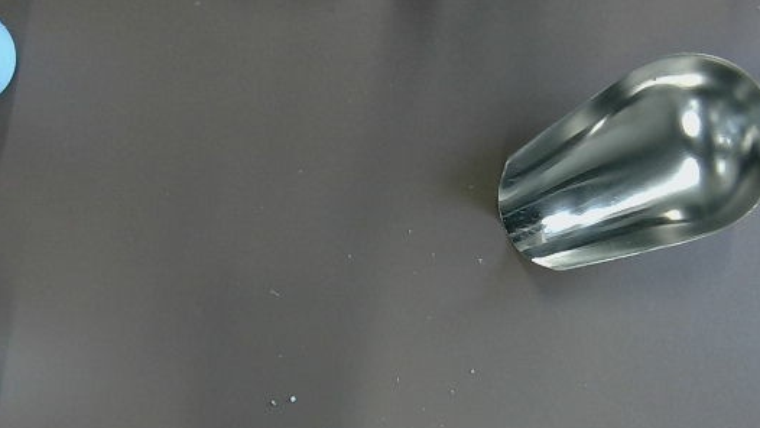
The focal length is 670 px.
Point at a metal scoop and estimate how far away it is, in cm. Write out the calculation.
Position in the image: (665, 156)
Edge pixels: (668, 56), (740, 217)
Size in the image = √((740 − 668)² + (217 − 56)²) = 176 px
Actual size ≈ 9.4 cm
Distance = focal length × actual size / size in the image = 670 × 9.4 / 176 = 35.8 cm
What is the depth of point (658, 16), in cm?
39.8
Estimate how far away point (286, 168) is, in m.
0.386
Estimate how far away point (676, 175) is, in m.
0.362
